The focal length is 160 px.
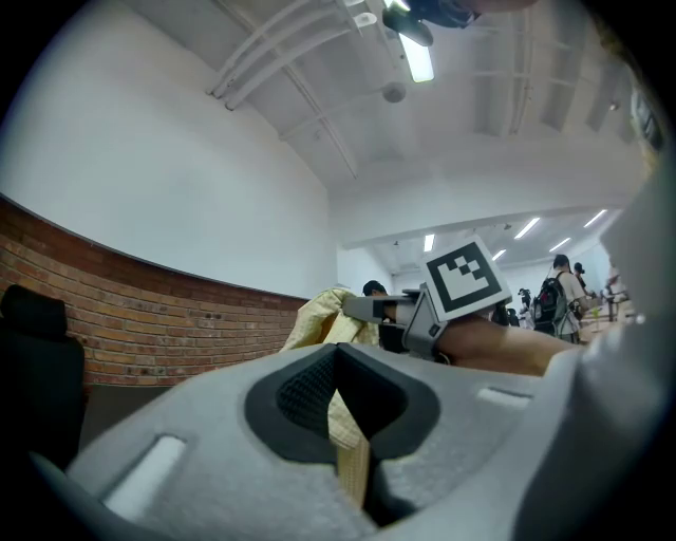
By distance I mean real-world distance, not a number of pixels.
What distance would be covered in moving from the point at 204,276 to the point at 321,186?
1.962 m

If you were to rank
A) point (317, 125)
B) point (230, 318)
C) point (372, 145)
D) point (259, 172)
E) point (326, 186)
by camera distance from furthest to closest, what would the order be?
point (326, 186), point (372, 145), point (317, 125), point (259, 172), point (230, 318)

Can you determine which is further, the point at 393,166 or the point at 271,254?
the point at 393,166

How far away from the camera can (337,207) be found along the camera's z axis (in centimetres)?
221.7

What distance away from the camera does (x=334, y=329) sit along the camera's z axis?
19.4 cm

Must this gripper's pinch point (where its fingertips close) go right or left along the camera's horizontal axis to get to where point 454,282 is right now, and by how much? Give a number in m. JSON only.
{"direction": "right", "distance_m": 0.097}

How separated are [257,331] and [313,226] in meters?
1.304

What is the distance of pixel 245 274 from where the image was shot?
3.432ft

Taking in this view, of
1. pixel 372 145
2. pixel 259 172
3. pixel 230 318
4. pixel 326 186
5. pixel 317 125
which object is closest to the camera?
pixel 230 318

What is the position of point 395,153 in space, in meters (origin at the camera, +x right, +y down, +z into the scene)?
(0.802, -1.614, 1.871)

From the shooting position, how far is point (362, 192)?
2070 mm

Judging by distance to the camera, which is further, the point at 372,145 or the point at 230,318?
the point at 372,145

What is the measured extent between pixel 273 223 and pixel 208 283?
719 millimetres

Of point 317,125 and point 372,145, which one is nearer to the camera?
point 317,125

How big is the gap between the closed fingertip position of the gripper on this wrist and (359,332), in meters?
0.096

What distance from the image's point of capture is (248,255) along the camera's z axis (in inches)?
42.50

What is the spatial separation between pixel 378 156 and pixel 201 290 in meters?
2.529

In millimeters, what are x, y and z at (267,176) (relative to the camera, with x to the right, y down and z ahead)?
(-647, -847, 1275)

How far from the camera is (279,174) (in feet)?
4.638

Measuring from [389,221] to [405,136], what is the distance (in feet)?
3.817

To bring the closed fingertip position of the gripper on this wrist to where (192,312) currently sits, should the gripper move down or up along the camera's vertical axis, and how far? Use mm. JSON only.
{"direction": "down", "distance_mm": 221}

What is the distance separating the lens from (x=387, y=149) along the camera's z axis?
1.818 m

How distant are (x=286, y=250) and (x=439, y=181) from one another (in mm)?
1957

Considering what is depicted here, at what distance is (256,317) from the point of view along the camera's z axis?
1218 millimetres

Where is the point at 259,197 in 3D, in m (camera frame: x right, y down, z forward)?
(-0.662, -0.604, 1.191)

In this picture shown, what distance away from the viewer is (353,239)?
2010 mm

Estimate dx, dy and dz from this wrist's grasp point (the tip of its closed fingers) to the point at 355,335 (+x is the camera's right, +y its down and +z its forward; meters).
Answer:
(0.014, 0.031, 0.082)
